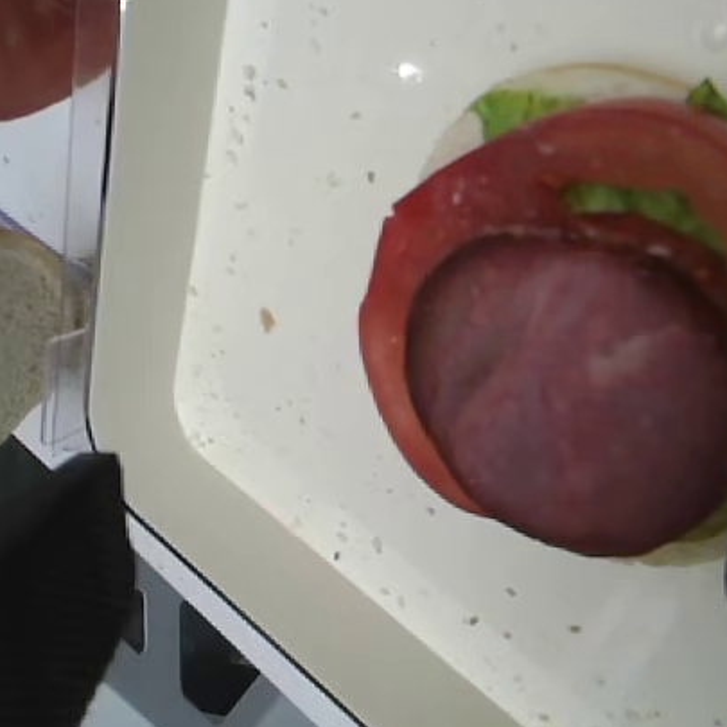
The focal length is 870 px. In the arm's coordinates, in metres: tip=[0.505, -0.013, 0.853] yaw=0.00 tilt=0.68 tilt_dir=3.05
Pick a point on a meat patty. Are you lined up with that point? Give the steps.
Meat patty: at (571, 388)
Spot straight below the gripper: (555, 431)
Offset right in the picture ≈ 0.002 m
Offset up in the picture ≈ 0.008 m
Picture right, in the arm's axes = (cos(yaw), sin(yaw)) = (cos(0.00), sin(0.00)) = (1.000, 0.000)
Picture up, in the arm's axes = (-sin(yaw), cos(yaw)) = (0.000, 1.000)
Move = offset right × picture right + offset up × picture up = 0.002 × (1.000, 0.000) + 0.008 × (0.000, 1.000) = (0.002, 0.008) m
Target = tip + move = (0.505, -0.013) + (0.002, 0.008) = (0.507, -0.005) m
Distance to move = √(0.002² + 0.008²) = 0.008 m
Lined up (within 0.02 m)? 0.008 < 0.02, so yes
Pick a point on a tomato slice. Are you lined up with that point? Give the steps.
Tomato slice: at (715, 210)
Spot straight below the gripper: (555, 431)
Offset right in the picture ≈ 0.018 m
Offset up in the picture ≈ 0.037 m
Picture right, in the arm's axes = (cos(yaw), sin(yaw)) = (cos(0.00), sin(0.00)) = (1.000, 0.000)
Picture up, in the arm's axes = (-sin(yaw), cos(yaw)) = (0.000, 1.000)
Move = offset right × picture right + offset up × picture up = 0.018 × (1.000, 0.000) + 0.037 × (0.000, 1.000) = (0.018, 0.037) m
Target = tip + move = (0.505, -0.013) + (0.018, 0.037) = (0.523, 0.024) m
Distance to move = √(0.018² + 0.037²) = 0.041 m
Lined up (within 0.02 m)? 0.041 ≥ 0.02, so no
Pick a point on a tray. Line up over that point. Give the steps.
Tray: at (282, 148)
Spot straight below the gripper: (555, 431)
Offset right in the picture ≈ -0.099 m
Offset up in the picture ≈ 0.031 m
Picture right, in the arm's axes = (cos(yaw), sin(yaw)) = (cos(0.00), sin(0.00)) = (1.000, 0.000)
Picture up, in the arm's axes = (-sin(yaw), cos(yaw)) = (0.000, 1.000)
Move = offset right × picture right + offset up × picture up = -0.099 × (1.000, 0.000) + 0.031 × (0.000, 1.000) = (-0.099, 0.031) m
Target = tip + move = (0.505, -0.013) + (-0.099, 0.031) = (0.406, 0.018) m
Distance to move = √((-0.099)² + 0.031²) = 0.104 m
Lined up before the move (within 0.02 m)? 0.104 ≥ 0.02, so no
